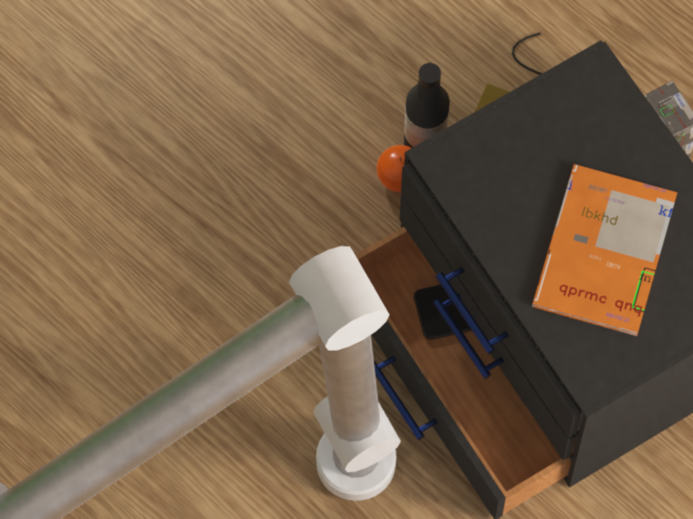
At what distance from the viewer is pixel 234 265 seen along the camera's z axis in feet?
13.277

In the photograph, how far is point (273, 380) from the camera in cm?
398.6

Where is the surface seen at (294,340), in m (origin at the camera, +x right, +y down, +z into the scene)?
(-0.059, 0.092, 3.300)

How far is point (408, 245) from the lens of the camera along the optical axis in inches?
158.86

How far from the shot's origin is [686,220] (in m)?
3.749

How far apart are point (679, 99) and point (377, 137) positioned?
1.475 ft

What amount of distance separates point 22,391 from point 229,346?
0.730 meters

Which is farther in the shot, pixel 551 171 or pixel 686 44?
pixel 686 44

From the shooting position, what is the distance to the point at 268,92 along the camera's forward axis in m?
4.144

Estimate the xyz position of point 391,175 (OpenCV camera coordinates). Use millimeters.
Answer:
(62, -116, 4040)

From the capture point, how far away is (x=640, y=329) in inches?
145.45

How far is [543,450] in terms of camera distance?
3.938 m

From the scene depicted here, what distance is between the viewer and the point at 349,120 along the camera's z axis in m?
4.128

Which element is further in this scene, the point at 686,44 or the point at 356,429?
the point at 686,44

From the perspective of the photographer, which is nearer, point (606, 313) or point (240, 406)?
point (606, 313)

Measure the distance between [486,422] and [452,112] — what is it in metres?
0.469

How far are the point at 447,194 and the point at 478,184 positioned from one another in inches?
1.70
